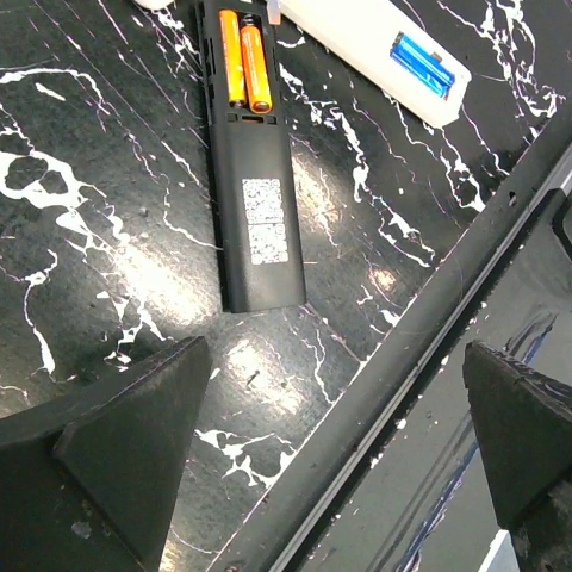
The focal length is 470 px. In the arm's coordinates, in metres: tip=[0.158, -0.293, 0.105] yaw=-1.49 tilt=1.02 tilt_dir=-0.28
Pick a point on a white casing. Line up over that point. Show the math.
White casing: pixel (359, 30)
Where the gripper would land: (237, 338)
Gap right in the picture ≈ 0.054 m
Gap up in the picture ≈ 0.164 m
Picture right, in the arm's axes = (cos(yaw), sin(yaw)) = (cos(-1.49), sin(-1.49)) = (0.081, -0.997)
Picture up, in the arm's axes = (-sin(yaw), cos(yaw)) = (0.997, 0.081)
Move = gap right * picture right + gap up * picture up = 0.054 * (0.081, -0.997) + 0.164 * (0.997, 0.081) = (0.168, -0.041) m
Target = tip + move = (0.158, -0.293) + (0.168, -0.041) = (0.326, -0.334) m
Length of the move = sqrt(0.168^2 + (-0.041)^2) = 0.173 m
Lined up to begin with (within 0.02 m)? 0.173 >= 0.02, so no
